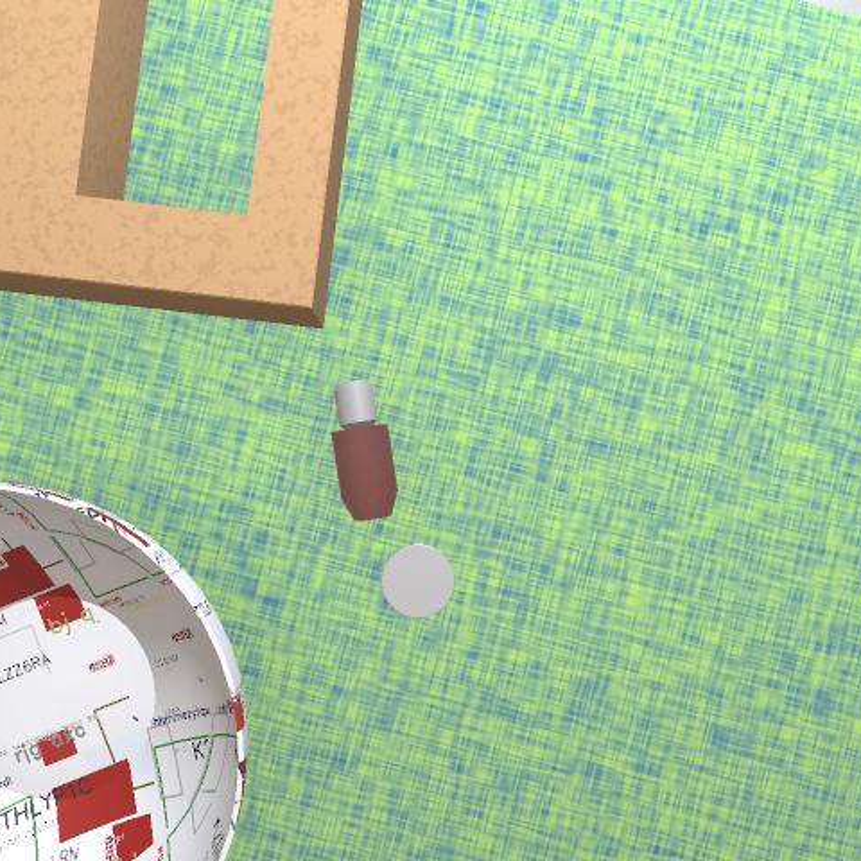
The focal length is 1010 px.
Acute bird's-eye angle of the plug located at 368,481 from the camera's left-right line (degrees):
81
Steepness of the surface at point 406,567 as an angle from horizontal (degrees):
0
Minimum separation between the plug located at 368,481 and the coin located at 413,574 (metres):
0.012
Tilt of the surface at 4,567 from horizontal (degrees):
42
